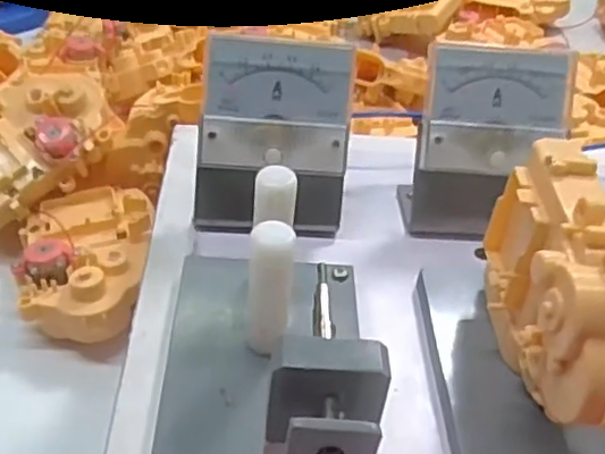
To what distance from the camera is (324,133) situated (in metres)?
0.32

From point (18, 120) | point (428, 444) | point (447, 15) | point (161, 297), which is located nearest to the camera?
point (428, 444)

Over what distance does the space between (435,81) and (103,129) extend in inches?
7.29

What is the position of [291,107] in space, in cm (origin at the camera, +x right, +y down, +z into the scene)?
(-0.5, -5.2, 31.4)

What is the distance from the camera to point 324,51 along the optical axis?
0.31 meters

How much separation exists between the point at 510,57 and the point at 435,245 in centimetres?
8.9

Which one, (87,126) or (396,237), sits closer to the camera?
(396,237)

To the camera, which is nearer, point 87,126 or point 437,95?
point 437,95

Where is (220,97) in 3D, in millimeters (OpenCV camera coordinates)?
(-35, -55, 309)

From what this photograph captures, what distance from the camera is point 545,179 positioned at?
0.24 meters

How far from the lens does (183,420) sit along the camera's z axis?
9.25 inches

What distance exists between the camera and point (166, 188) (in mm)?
346

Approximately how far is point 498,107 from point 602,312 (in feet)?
0.48

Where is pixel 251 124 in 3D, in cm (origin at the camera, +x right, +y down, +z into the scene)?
(-2.2, -4.4, 31.3)

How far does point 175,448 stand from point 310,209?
0.429 feet

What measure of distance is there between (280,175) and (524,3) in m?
0.52

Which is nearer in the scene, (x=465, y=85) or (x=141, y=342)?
(x=141, y=342)

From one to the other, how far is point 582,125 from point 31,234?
369 mm

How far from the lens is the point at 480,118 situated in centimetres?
32.4

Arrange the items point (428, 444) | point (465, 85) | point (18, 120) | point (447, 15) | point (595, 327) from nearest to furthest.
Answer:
1. point (595, 327)
2. point (428, 444)
3. point (465, 85)
4. point (18, 120)
5. point (447, 15)

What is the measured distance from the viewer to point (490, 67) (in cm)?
32.1

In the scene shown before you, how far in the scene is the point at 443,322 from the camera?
294mm

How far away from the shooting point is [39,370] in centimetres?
34.2
